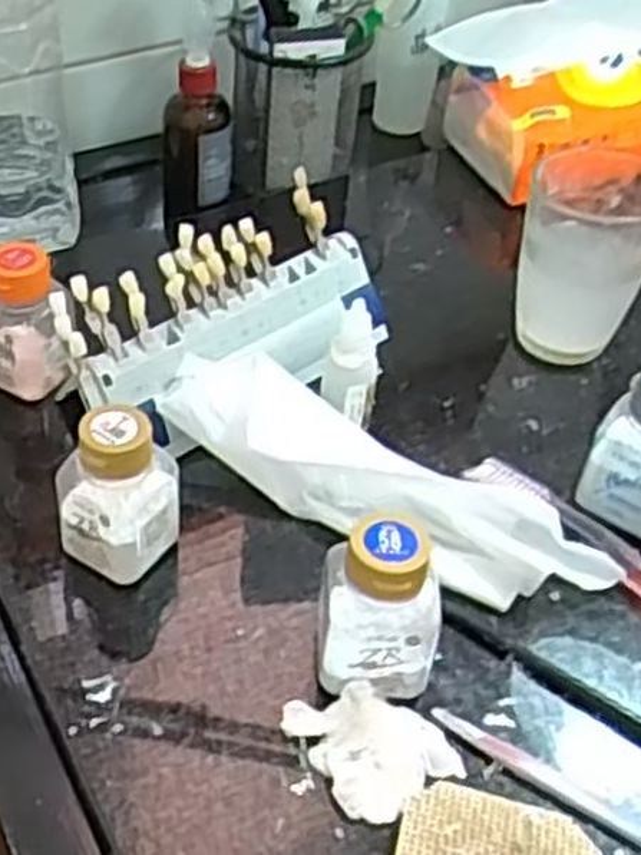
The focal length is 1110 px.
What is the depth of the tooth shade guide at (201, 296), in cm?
53.9
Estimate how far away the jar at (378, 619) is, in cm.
41.8
